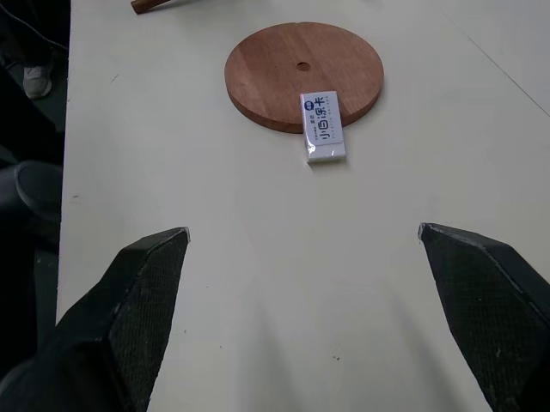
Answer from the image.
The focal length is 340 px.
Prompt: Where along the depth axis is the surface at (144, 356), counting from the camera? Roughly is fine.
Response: 69 millimeters.

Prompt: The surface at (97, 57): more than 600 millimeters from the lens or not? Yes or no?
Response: No.

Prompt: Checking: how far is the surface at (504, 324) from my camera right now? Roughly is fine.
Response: 66 millimeters.

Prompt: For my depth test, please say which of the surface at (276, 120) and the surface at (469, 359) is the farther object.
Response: The surface at (276, 120).

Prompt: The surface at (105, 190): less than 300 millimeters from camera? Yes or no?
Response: Yes.

